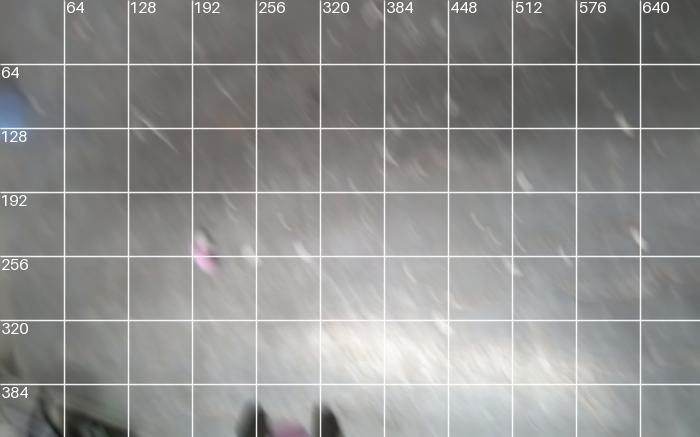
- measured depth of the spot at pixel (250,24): 28.2 centimeters
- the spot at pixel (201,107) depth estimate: 30.6 centimeters
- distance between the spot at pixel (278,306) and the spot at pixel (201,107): 18.3 centimeters
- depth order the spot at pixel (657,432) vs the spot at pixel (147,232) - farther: The spot at pixel (147,232)
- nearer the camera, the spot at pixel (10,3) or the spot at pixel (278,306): The spot at pixel (278,306)
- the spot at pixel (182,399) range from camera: 34.6 centimeters
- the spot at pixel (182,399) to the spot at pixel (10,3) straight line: 53.5 centimeters
